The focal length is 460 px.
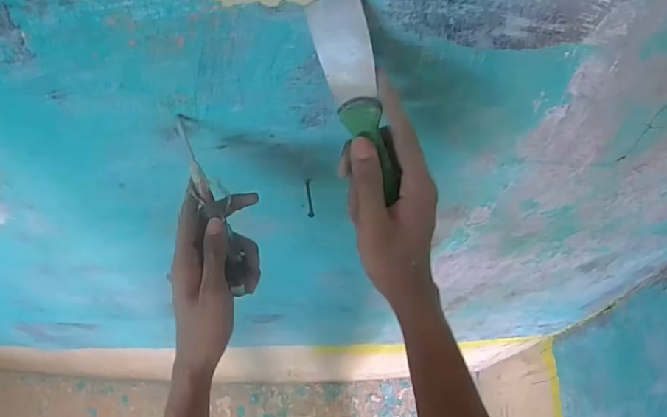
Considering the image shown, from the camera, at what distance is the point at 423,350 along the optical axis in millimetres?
371

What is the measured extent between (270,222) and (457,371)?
12.13 inches

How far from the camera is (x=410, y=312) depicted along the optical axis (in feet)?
1.17

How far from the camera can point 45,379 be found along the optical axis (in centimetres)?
181.5

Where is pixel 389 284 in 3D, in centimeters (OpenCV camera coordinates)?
(4.4, 5.8, 34.7)

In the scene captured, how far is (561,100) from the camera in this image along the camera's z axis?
0.40 metres

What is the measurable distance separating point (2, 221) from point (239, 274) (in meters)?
0.39

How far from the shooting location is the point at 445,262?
2.540 feet

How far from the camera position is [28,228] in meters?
0.53

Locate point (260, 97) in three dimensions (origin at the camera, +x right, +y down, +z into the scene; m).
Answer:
(-0.060, -0.096, 0.381)

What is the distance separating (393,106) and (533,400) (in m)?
1.66

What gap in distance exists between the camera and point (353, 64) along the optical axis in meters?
0.31

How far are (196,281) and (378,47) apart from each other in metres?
0.24

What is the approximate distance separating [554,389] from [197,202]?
4.937 feet

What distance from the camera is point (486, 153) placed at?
0.48m

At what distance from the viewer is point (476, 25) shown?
12.75 inches

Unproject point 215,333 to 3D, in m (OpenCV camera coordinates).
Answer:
(-0.097, 0.104, 0.358)
